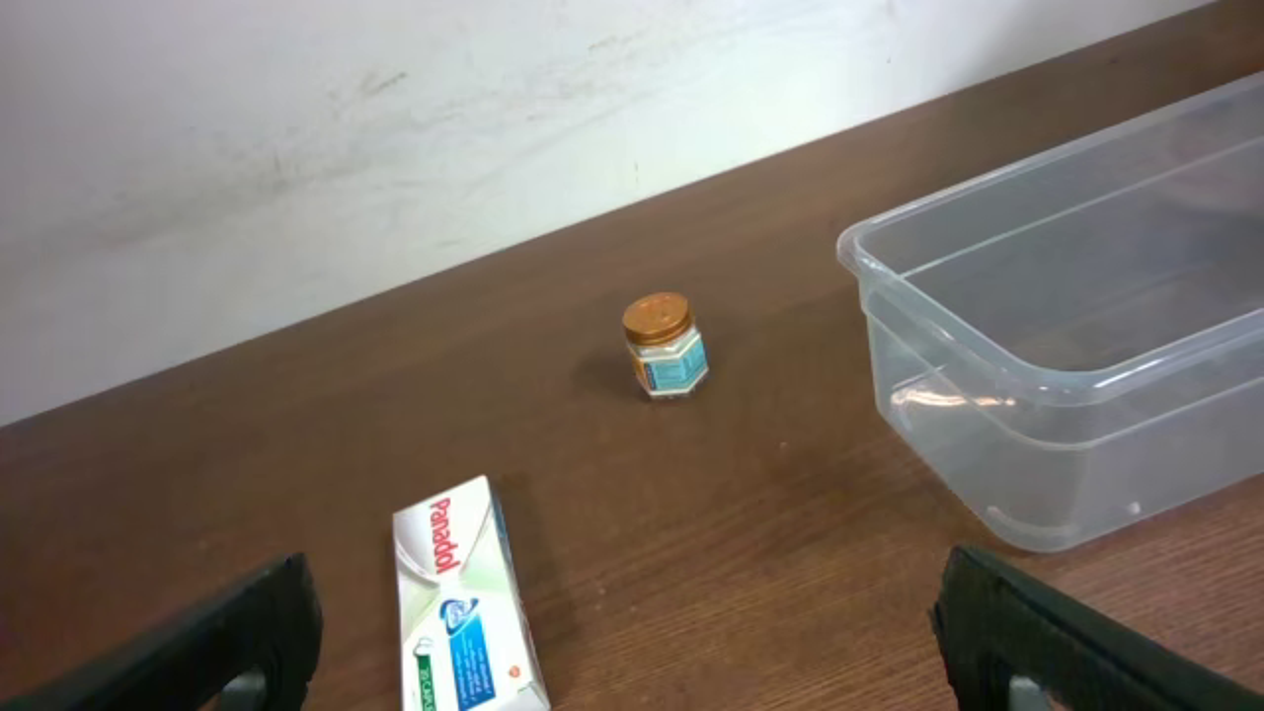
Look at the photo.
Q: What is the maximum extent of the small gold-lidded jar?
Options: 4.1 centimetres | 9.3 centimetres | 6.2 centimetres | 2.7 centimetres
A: 6.2 centimetres
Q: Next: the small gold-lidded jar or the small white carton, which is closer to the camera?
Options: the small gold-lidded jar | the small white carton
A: the small white carton
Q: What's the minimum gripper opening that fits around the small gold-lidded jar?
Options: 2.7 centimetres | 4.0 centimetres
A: 4.0 centimetres
